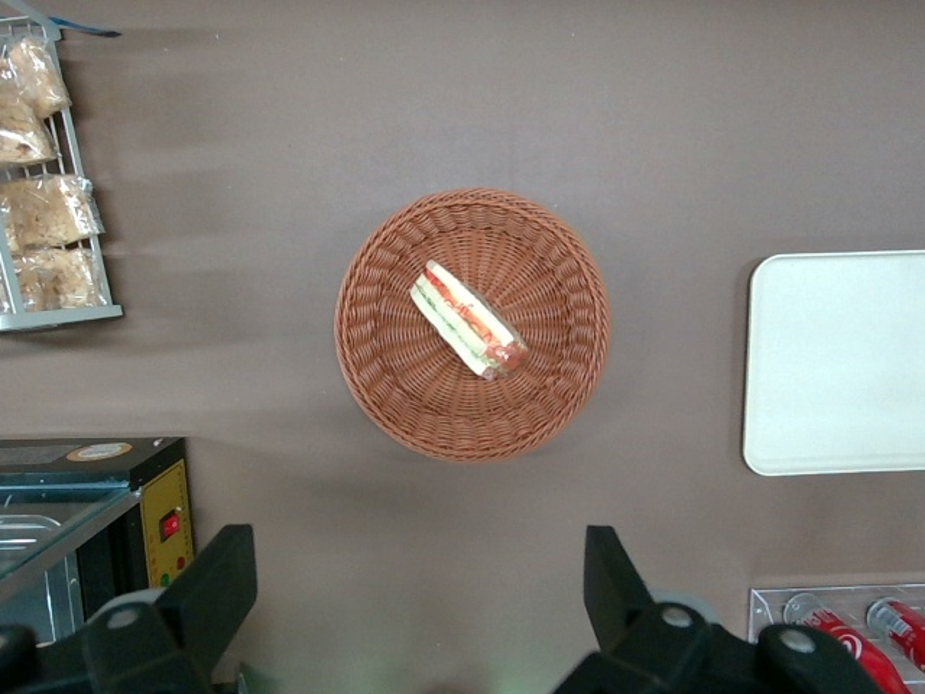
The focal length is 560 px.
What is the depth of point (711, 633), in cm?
9.8
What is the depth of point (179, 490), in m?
0.622
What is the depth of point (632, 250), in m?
0.614
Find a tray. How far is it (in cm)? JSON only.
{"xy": [836, 318], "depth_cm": 62.4}
